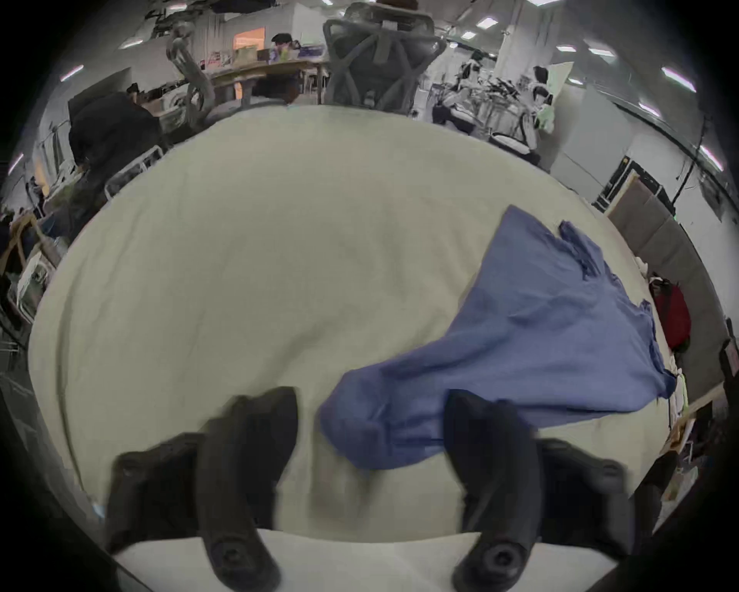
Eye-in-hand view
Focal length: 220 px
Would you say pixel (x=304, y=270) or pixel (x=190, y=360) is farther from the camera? Pixel (x=304, y=270)
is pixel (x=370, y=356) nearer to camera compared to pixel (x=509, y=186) Yes
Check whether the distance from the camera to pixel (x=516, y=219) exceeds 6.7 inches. Yes
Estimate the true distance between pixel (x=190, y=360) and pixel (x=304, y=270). 4.8 inches
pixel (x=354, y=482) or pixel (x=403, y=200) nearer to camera Pixel (x=354, y=482)
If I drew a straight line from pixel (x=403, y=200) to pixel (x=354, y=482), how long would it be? 11.7 inches
